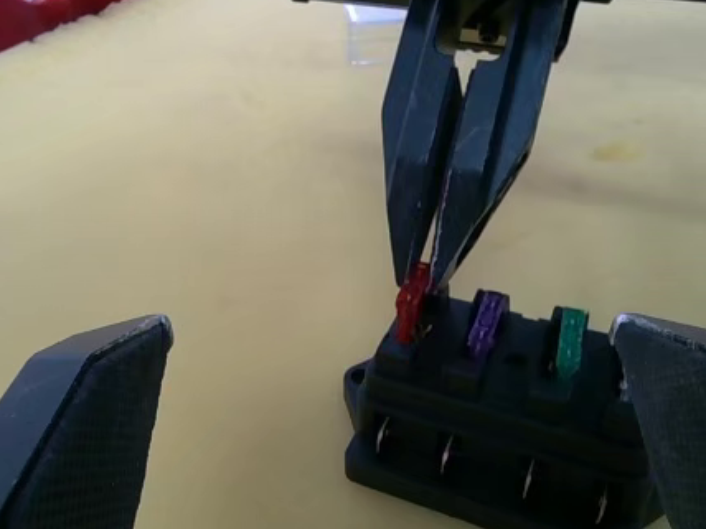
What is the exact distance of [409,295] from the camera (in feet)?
0.51

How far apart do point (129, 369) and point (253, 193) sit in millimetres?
182

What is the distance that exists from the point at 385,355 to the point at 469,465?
0.106 ft

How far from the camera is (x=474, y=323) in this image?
6.04 inches

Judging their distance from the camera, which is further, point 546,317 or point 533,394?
point 546,317

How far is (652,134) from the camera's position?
28.5 centimetres

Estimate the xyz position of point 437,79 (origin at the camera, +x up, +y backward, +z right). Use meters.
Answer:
(0.042, -0.151, 0.019)

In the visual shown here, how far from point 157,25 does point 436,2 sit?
1.105 feet

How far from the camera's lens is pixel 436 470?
153mm

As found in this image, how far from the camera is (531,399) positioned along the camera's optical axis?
14.2 cm

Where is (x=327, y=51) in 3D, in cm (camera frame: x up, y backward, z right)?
(12.3, -38.1, -1.5)

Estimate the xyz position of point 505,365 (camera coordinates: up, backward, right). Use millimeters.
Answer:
(-23, -152, 35)

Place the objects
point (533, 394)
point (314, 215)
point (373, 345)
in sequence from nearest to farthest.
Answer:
1. point (533, 394)
2. point (373, 345)
3. point (314, 215)

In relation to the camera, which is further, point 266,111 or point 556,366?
point 266,111

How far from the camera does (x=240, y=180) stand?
10.57 inches

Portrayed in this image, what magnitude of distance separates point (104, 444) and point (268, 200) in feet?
0.62

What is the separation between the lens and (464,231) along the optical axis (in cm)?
15.2

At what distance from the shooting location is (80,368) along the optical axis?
0.237 ft

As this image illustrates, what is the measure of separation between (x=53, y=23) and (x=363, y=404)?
0.40 m

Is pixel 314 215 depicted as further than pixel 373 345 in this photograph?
Yes

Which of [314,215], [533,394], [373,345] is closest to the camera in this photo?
[533,394]

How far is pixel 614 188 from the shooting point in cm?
25.4
